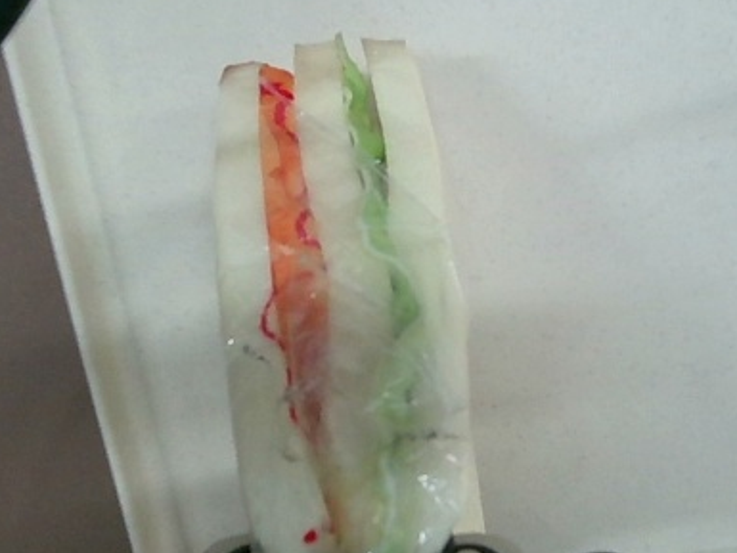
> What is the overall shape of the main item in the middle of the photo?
Long and narrow, with layers
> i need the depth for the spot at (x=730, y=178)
199 mm
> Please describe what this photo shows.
A layered sandwich in clear plastic wrap is seen up close, with white bread around an orange-red filling and a green leafy one. It lies on a plain, whitish surface with a raised-looking edge on the left. Beyond that edge is a darker brownish area, and dark parts of what is probably the gripper show at the bottom.
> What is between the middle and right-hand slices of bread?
A green, leafy filling
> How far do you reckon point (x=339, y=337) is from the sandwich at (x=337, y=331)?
1 mm
